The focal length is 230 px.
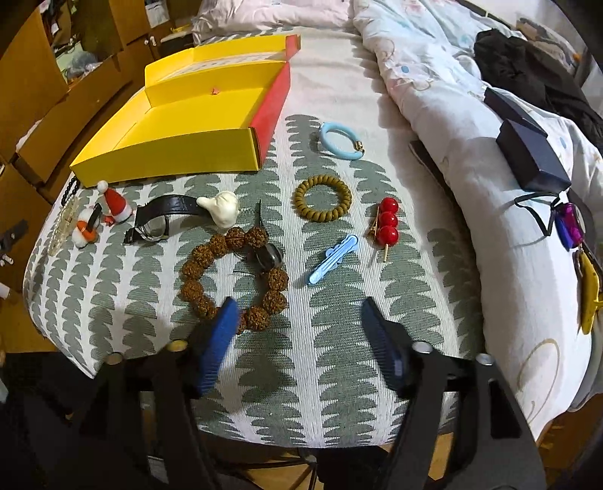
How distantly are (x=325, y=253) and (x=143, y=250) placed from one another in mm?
199

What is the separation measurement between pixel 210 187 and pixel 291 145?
11.0 cm

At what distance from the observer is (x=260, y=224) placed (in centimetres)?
22.0

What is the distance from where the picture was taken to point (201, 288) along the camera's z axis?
0.625 feet

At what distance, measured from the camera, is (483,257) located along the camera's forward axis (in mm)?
167

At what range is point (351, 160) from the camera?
259 mm

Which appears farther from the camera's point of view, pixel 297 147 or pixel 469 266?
pixel 297 147

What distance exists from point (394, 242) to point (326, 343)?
10.4 centimetres

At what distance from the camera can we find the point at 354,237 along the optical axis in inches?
7.84

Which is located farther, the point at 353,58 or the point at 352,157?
the point at 353,58

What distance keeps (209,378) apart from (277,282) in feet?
0.38

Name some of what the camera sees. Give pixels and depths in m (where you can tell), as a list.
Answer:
- olive coil band (322, 198)
- black watch (158, 221)
- bunched quilt (471, 113): 0.195 m
- blue hair clip (334, 258): 0.192 m
- brown bead bracelet (211, 275)
- light-blue bangle (341, 141)

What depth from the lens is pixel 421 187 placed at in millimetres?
255

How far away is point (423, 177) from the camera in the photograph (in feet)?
0.87

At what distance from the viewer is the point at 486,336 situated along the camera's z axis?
0.15 metres

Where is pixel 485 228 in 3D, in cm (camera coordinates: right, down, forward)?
(17.2, -1.2, 16.3)

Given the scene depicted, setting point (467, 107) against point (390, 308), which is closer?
point (390, 308)

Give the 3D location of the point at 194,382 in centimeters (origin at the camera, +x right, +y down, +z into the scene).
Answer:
(-3.4, 4.6, 6.0)
